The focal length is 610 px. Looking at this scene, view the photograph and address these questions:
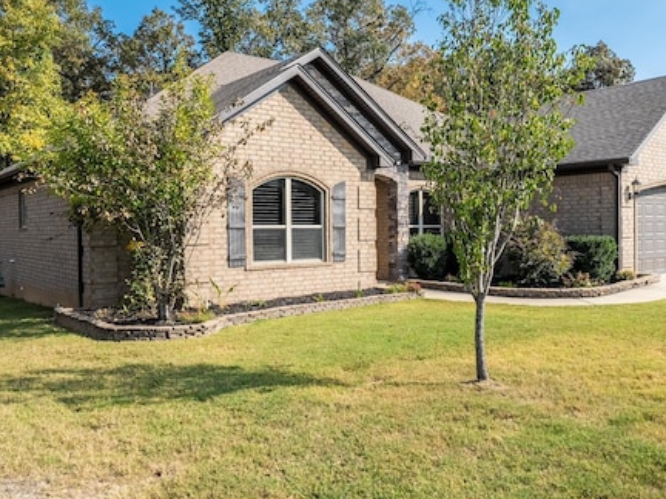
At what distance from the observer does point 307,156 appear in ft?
40.4

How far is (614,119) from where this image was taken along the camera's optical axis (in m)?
17.5

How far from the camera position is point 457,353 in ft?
25.2

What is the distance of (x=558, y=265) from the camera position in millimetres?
13715

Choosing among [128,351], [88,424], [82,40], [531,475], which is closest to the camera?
[531,475]

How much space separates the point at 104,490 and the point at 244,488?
35.9 inches

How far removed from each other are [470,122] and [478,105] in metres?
0.31

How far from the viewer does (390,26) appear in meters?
34.9

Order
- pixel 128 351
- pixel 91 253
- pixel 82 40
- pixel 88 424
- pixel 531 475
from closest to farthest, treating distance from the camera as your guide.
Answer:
1. pixel 531 475
2. pixel 88 424
3. pixel 128 351
4. pixel 91 253
5. pixel 82 40

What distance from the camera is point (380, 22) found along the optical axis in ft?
115

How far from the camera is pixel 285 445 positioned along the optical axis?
15.2ft

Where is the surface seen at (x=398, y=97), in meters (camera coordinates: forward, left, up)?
(21.32, -2.31, 5.35)

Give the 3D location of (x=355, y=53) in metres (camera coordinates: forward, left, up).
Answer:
(34.61, -1.29, 11.23)

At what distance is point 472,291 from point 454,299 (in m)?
6.86

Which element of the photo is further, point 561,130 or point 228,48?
point 228,48

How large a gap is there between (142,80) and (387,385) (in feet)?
27.2

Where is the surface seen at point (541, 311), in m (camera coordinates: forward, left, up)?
(11.06, -3.81, -1.14)

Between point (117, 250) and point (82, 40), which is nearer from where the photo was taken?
point (117, 250)

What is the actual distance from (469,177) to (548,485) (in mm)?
2999

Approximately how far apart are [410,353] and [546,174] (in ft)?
9.62

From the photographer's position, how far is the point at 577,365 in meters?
6.87

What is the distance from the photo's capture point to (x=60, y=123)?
373 inches
